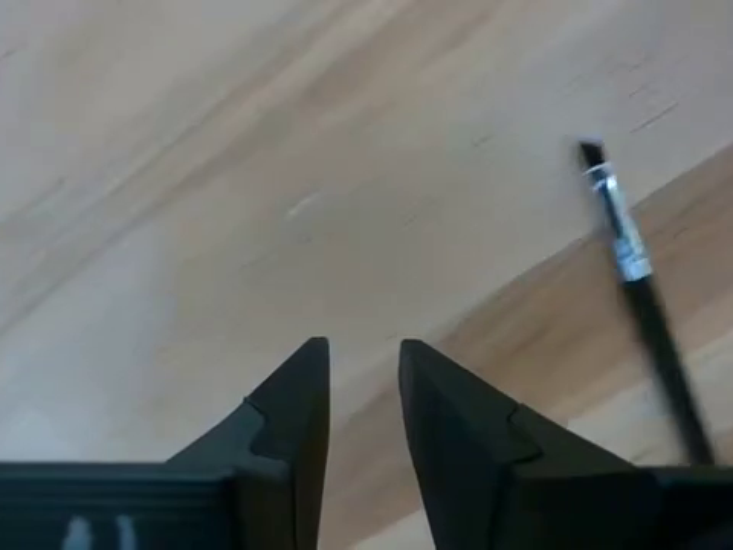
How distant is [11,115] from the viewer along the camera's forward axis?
11.5 centimetres

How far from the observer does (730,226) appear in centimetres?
13.2

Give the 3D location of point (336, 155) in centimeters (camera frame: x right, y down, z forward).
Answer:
(-0.8, -3.0, 12.2)

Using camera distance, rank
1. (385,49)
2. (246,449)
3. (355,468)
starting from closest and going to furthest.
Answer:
(246,449)
(385,49)
(355,468)

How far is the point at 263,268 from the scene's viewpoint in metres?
0.127

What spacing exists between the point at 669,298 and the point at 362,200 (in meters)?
0.084

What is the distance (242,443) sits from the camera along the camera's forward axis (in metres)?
0.060

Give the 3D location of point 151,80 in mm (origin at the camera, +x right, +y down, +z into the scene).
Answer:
(-52, -47, 116)

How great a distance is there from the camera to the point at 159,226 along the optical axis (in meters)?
0.123

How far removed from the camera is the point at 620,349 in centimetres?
13.7

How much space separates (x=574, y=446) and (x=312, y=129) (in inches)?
3.52

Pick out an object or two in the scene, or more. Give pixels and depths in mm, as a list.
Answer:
- brush [637,291]: 134 mm

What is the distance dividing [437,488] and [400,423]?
0.057 metres

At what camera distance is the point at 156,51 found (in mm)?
114

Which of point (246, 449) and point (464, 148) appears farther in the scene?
point (464, 148)

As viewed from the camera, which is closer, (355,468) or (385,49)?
(385,49)

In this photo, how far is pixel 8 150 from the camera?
0.117 m

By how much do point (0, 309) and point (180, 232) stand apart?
2.15 inches
